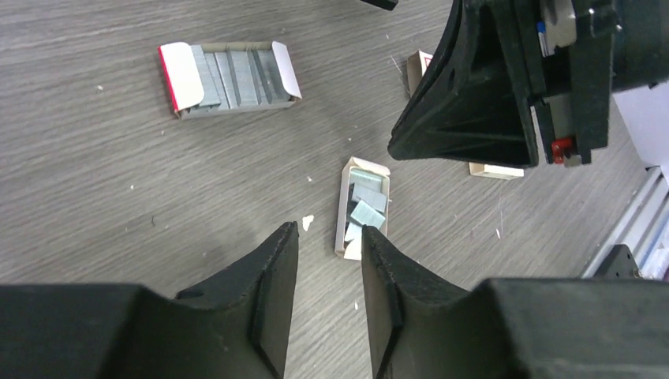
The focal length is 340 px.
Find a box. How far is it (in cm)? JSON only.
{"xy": [229, 78], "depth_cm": 19.6}
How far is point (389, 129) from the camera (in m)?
0.26
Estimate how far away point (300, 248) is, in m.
0.21
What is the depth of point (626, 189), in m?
0.45
